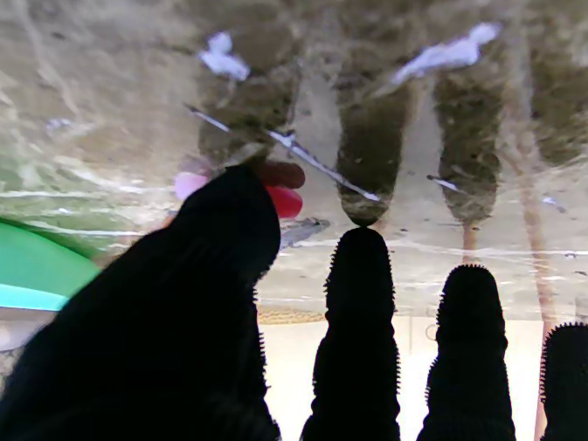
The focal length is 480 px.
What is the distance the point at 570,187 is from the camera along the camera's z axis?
0.105 metres

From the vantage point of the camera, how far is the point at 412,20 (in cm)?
6.1

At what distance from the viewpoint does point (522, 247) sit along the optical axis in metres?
0.157

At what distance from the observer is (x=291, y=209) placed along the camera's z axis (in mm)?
129

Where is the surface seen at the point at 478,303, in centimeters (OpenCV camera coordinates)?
(5.2, 2.3, 13.0)

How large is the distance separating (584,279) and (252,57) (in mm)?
191

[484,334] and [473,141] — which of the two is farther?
[484,334]

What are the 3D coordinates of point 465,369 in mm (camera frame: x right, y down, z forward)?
(44, 38, 118)

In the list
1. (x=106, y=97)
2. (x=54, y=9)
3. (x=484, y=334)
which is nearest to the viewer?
(x=54, y=9)

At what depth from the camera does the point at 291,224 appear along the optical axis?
152mm

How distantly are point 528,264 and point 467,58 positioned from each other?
0.448ft

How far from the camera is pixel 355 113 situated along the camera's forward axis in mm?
85

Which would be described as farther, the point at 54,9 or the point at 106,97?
the point at 106,97

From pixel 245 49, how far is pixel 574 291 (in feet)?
0.721

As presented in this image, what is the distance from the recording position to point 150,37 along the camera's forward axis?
0.231 ft

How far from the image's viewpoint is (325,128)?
0.091 metres

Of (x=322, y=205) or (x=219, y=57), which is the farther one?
(x=322, y=205)

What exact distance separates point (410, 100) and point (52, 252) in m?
0.168

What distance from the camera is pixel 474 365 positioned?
118mm

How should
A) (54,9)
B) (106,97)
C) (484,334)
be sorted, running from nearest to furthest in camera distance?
1. (54,9)
2. (106,97)
3. (484,334)

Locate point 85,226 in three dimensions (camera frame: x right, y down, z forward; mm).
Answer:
(-75, 2, 179)
